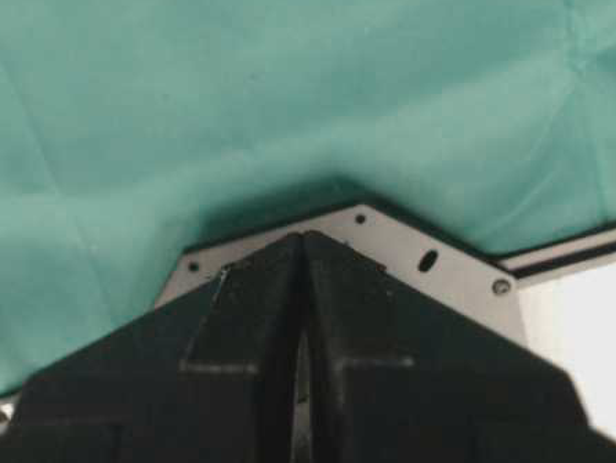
Q1. Distance of the spot at (409, 274) from the lens? Roughly is fine. Spell it out.
A1. Forty-one centimetres.

Q2. What distance is the spot at (412, 8) from the camera at? Roughly is fine. Spell it out.
A2. Thirty-seven centimetres.

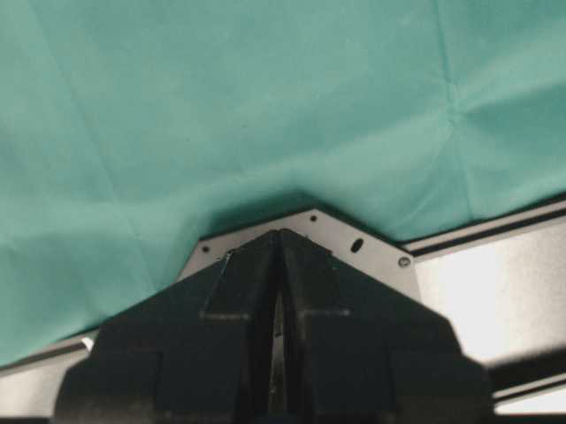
Q3. Distance of the grey metal plate at pixel (372, 248) from the lens? Roughly is fine. Spell it out.
A3. Forty-one centimetres.

Q4. What distance is the spot at (77, 213) from the camera at? Roughly is fine. Spell it out.
A4. Forty centimetres.

